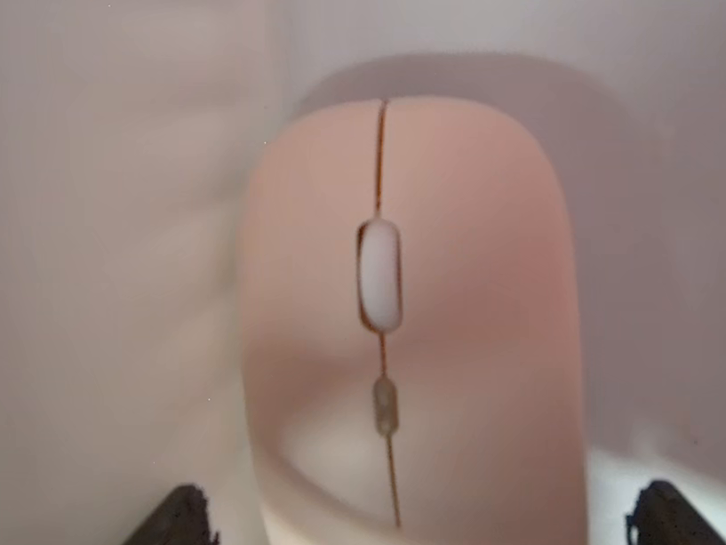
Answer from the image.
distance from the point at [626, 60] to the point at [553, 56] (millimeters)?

roughly 11 mm

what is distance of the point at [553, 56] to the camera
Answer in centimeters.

roughly 8.5 cm

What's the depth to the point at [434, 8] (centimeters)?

roughly 9.0 cm

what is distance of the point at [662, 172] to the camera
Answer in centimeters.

roughly 8.7 cm

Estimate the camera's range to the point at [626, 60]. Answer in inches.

roughly 3.2 in

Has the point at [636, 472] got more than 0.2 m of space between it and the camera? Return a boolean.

false

